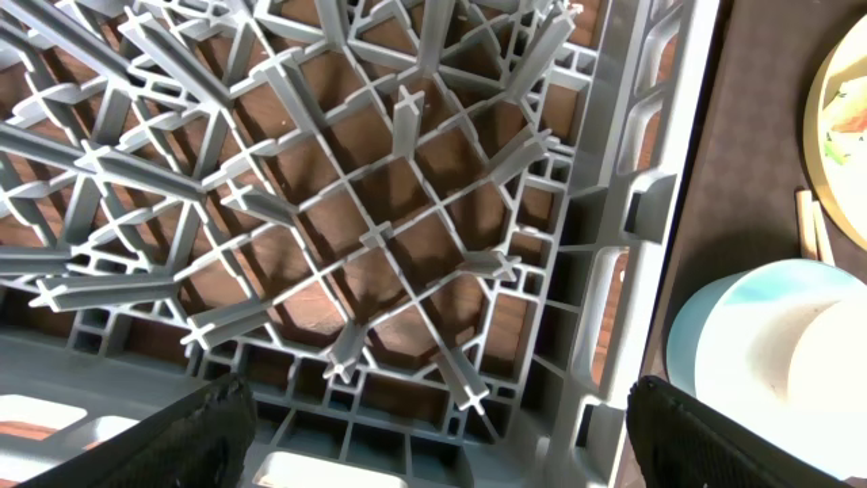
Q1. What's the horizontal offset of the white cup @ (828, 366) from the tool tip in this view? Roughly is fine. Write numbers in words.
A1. seventeen centimetres to the right

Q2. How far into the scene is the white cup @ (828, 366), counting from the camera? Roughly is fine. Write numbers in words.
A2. eighteen centimetres

